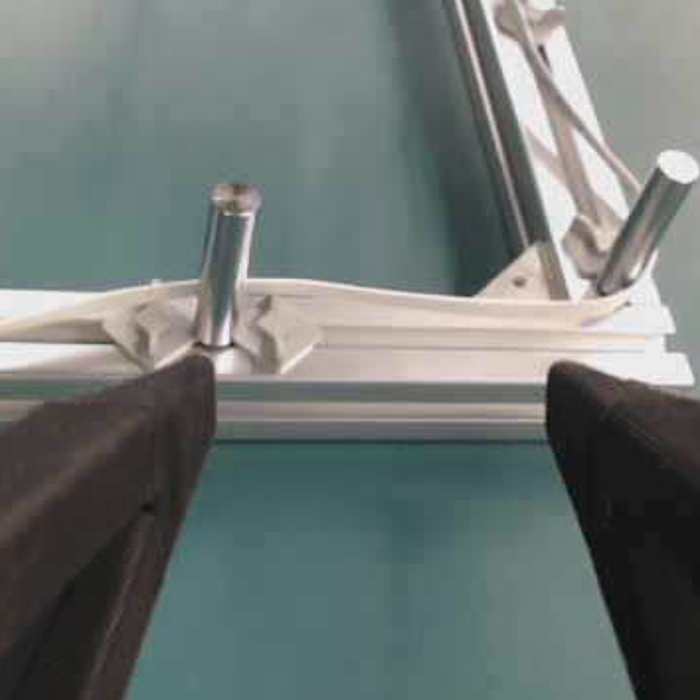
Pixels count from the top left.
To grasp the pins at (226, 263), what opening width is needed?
1.2 cm
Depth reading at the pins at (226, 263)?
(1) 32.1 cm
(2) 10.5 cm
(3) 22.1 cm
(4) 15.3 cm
1
